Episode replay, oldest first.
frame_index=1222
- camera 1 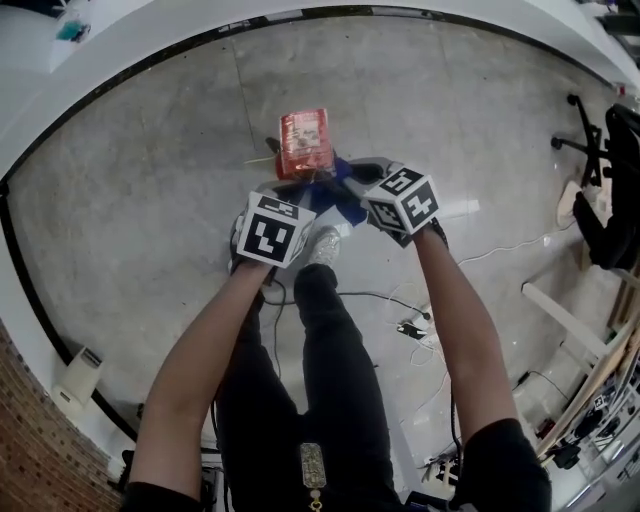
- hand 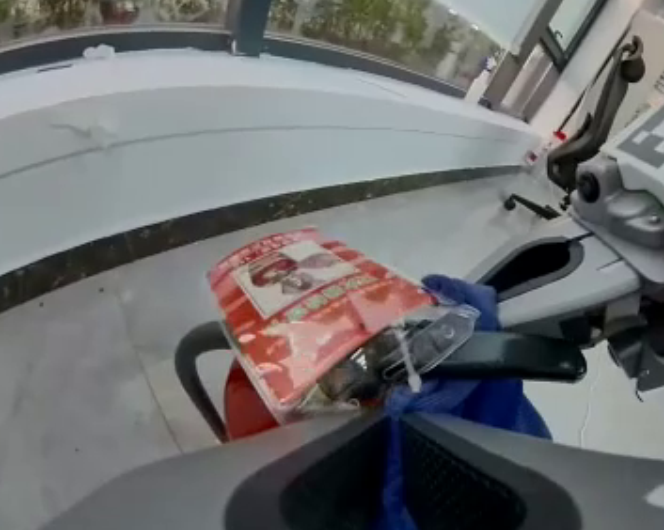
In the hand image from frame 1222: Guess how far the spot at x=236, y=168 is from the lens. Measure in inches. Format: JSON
{"answer_in": 25.7}
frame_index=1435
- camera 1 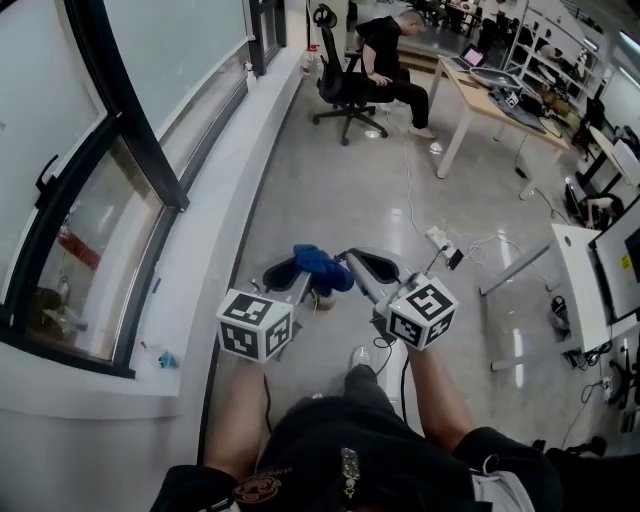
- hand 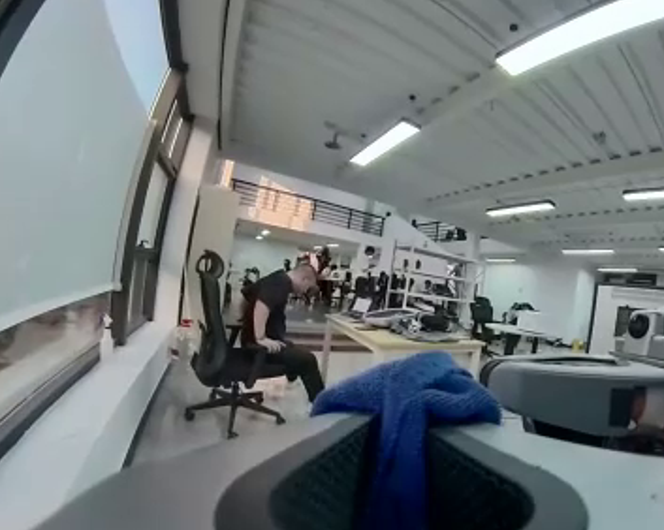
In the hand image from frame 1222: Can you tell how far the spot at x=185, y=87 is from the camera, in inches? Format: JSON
{"answer_in": 17.9}
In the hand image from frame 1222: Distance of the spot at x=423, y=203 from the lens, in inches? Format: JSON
{"answer_in": 46.6}
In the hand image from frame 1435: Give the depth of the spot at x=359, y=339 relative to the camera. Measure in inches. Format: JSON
{"answer_in": 74.3}
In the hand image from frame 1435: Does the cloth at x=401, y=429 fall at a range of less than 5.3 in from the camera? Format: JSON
{"answer": true}
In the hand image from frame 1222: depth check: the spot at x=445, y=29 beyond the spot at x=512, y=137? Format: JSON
{"answer": false}
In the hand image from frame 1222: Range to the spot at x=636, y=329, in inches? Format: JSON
{"answer_in": 3.8}
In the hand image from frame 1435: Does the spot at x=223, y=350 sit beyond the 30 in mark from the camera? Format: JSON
{"answer": true}
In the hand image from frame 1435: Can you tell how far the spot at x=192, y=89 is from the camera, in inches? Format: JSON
{"answer_in": 94.8}
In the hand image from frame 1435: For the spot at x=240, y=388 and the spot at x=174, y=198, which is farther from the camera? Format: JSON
{"answer": "spot at x=174, y=198"}
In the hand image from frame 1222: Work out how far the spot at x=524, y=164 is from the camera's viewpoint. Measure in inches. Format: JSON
{"answer_in": 77.5}
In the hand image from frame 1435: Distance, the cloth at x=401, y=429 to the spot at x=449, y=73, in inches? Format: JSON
{"answer_in": 104.1}
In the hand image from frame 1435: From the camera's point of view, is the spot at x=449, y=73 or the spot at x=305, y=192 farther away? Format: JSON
{"answer": "spot at x=305, y=192"}
